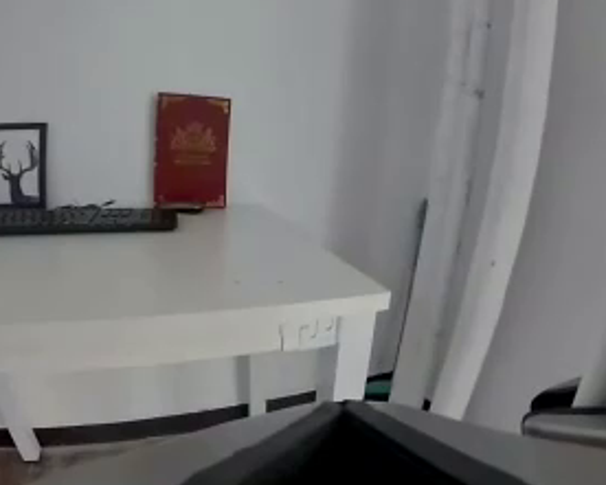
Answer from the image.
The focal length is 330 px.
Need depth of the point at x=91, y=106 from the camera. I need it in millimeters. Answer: 681
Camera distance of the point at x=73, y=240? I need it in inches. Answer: 18.9
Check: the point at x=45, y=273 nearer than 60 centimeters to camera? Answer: Yes.
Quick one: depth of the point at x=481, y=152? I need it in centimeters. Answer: 62.7
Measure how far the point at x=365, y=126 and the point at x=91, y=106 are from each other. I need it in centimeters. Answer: 73.6
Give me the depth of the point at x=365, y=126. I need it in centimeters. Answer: 94.4
